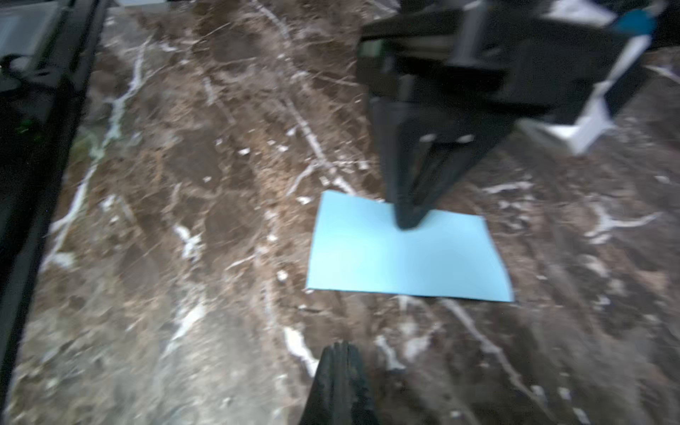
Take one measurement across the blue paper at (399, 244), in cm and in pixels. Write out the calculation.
Physical span ≈ 12.3 cm
Endpoints: (313, 239), (496, 251)
Span in the image = √((496 - 313)² + (251 - 239)²) = 183 px
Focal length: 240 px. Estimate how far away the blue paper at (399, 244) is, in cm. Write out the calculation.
Depth = focal length · physical span / span in the image = 240 · 12.3 / 183 = 16.1 cm
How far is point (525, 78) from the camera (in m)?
0.073
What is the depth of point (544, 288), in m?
0.148
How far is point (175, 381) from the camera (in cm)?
11.9
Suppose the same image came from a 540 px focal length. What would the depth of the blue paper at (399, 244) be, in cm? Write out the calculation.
Depth = focal length · physical span / span in the image = 540 · 12.3 / 183 = 36.3 cm
